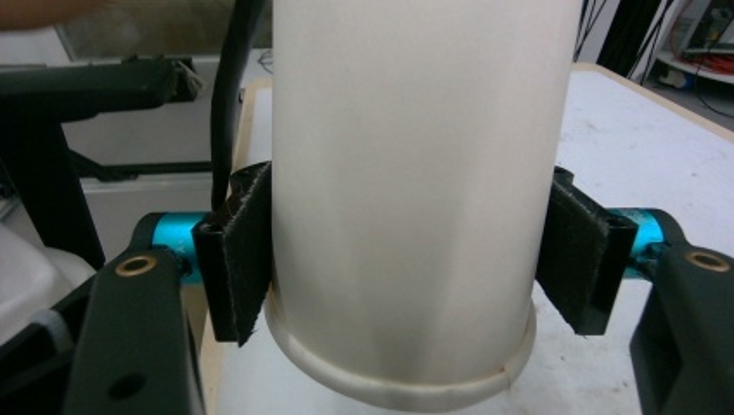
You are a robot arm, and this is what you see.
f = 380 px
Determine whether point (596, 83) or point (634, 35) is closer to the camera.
point (596, 83)
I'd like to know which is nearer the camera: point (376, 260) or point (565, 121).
point (376, 260)
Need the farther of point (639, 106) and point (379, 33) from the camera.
point (639, 106)
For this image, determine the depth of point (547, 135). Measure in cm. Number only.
7.7
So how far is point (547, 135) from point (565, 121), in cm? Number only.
41.0
